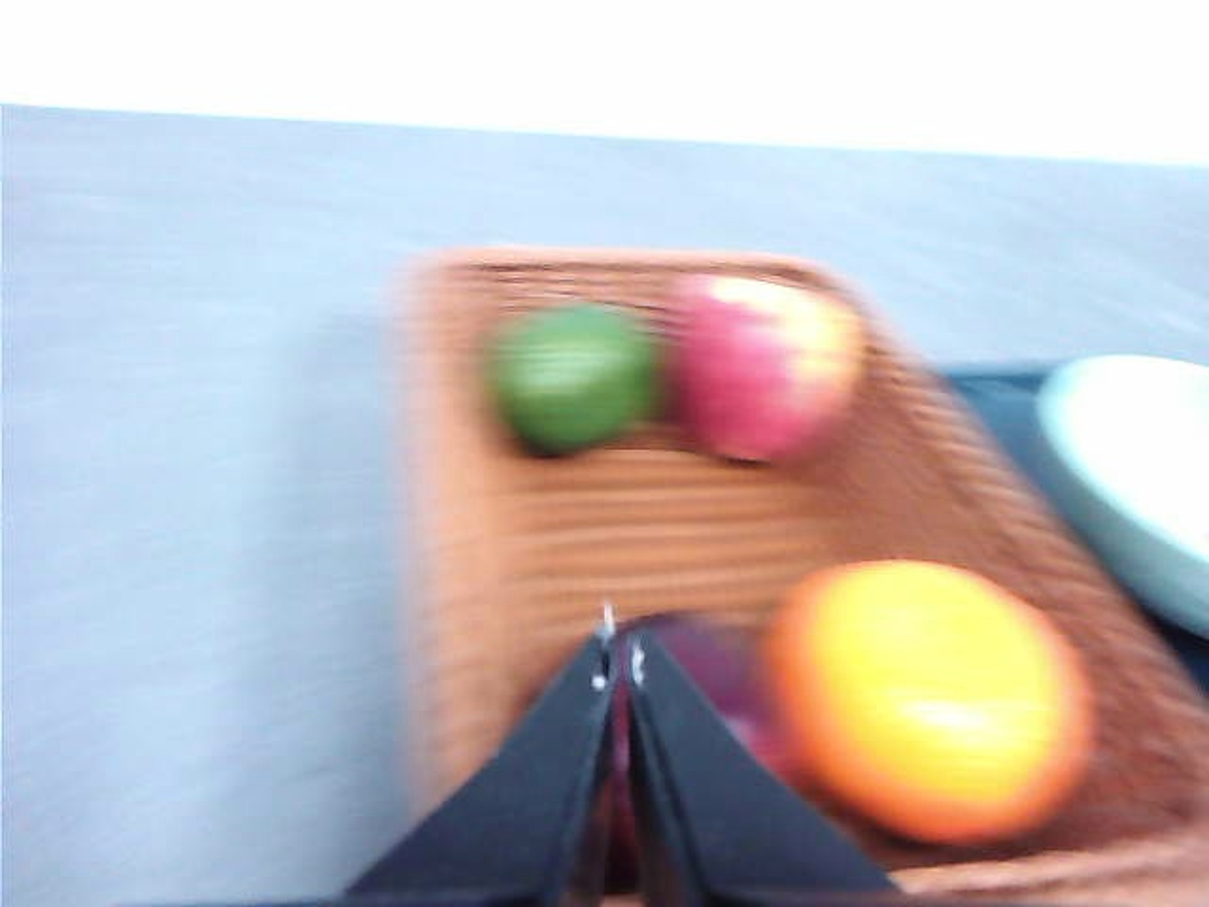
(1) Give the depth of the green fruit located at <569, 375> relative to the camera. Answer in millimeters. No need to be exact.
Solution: 323 millimetres
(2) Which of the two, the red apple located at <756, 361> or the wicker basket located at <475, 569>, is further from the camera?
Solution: The red apple
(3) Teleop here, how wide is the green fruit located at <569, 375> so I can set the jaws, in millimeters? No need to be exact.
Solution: 67 millimetres
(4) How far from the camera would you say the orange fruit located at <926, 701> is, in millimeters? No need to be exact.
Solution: 213 millimetres
